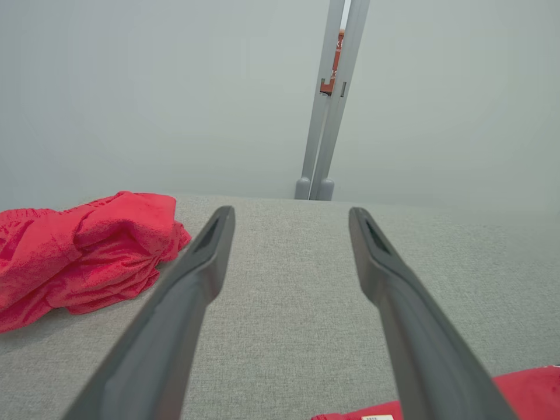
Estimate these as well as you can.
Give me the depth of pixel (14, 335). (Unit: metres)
About 0.246 metres from the camera.

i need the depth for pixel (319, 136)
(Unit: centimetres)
It's 73.0 centimetres away.

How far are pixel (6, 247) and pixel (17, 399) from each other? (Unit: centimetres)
I get 11.6 centimetres.

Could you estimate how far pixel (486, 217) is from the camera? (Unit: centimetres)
That's 50.2 centimetres.

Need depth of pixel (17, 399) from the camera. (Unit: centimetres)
It's about 20.8 centimetres away.

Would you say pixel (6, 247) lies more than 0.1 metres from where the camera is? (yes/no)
Yes.

